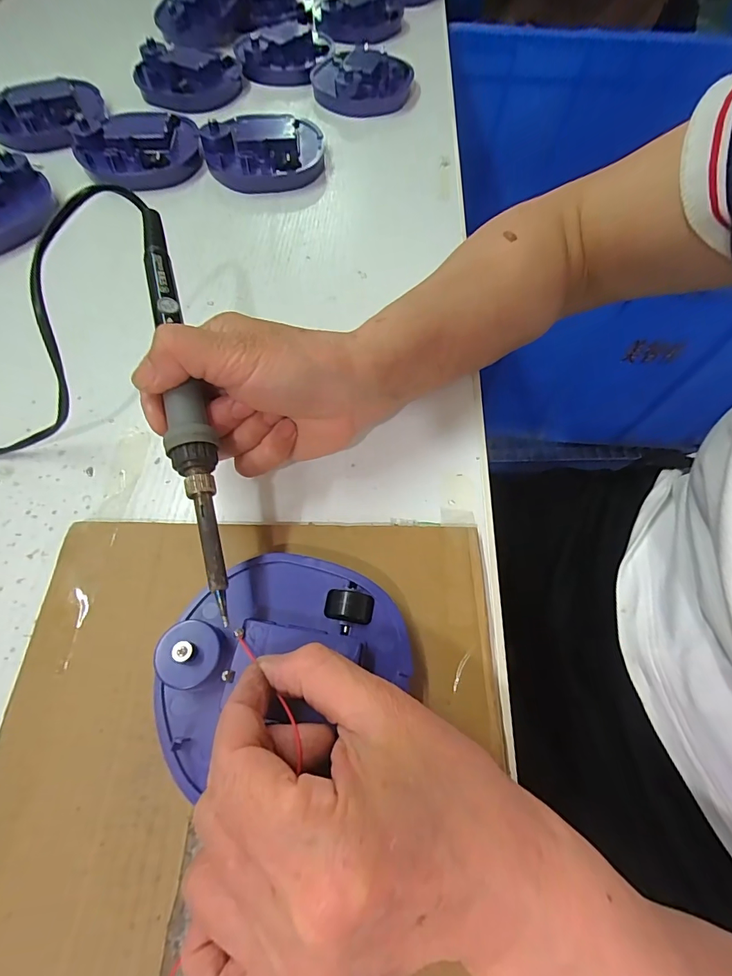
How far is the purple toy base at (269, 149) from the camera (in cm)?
38.5
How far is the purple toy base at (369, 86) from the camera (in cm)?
45.7
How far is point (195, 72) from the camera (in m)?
0.423
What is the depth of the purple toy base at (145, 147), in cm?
38.1
